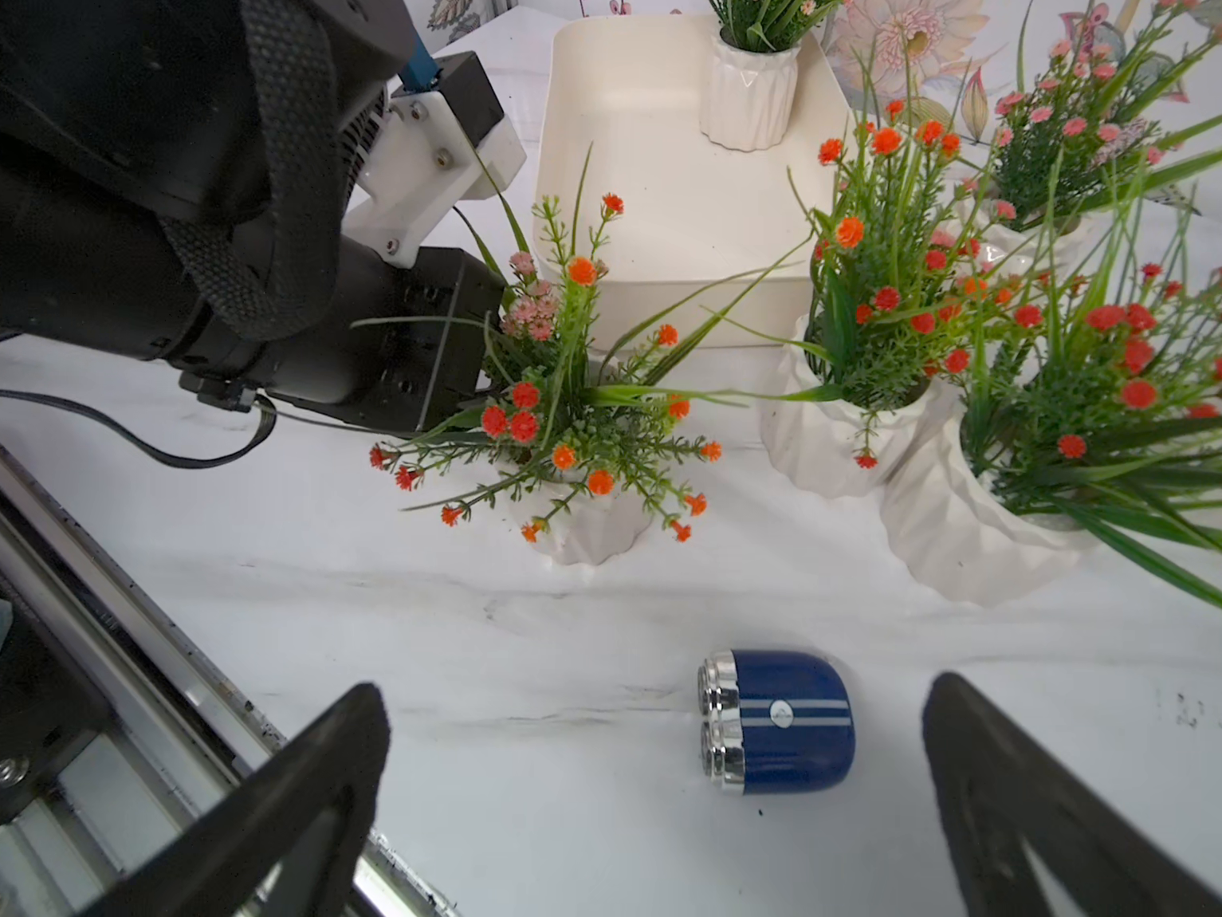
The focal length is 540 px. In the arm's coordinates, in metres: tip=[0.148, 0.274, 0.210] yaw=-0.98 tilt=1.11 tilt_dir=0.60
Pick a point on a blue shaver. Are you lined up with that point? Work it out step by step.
Blue shaver: pixel (776, 722)
Going straight down, the gripper lands at: (658, 803)
Offset right in the image ≈ 0.055 m
Offset up in the image ≈ 0.028 m
Image right, in the arm's axes = (cos(yaw), sin(yaw)) = (cos(-0.98), sin(-0.98)) = (0.557, -0.830)
Image up, in the arm's axes = (-sin(yaw), cos(yaw)) = (0.830, 0.557)
Move = offset right × image right + offset up × image up = 0.055 × (0.557, -0.830) + 0.028 × (0.830, 0.557) = (0.054, -0.030) m
Target = tip + move = (0.148, 0.274) + (0.054, -0.030) = (0.202, 0.244) m
Distance to move = √(0.054² + (-0.030)²) = 0.062 m
Lined up (within 0.02 m)? 0.062 ≥ 0.02, so no
